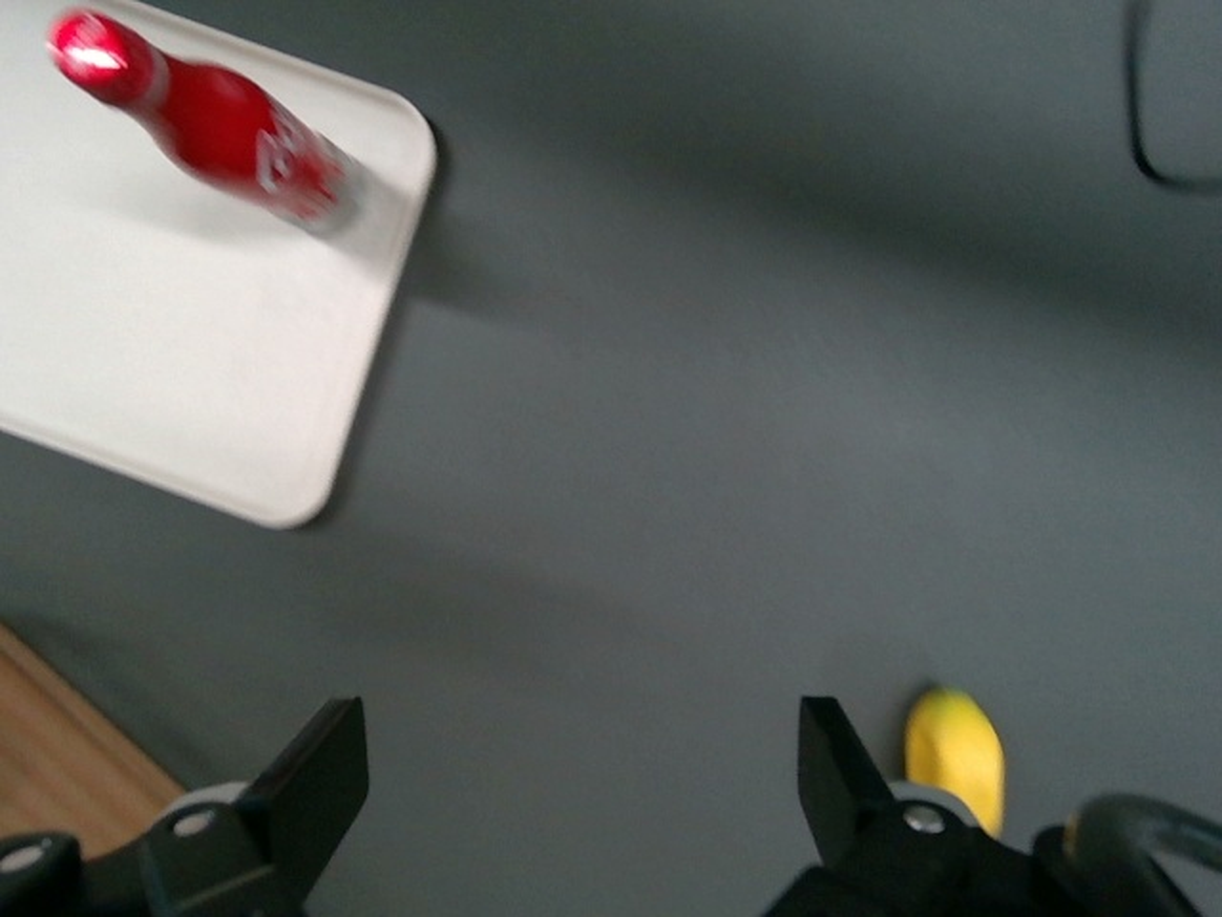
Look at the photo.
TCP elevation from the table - 29.8 cm
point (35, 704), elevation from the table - 3.0 cm
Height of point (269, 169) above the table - 10.2 cm
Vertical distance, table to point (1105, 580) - 0.0 cm
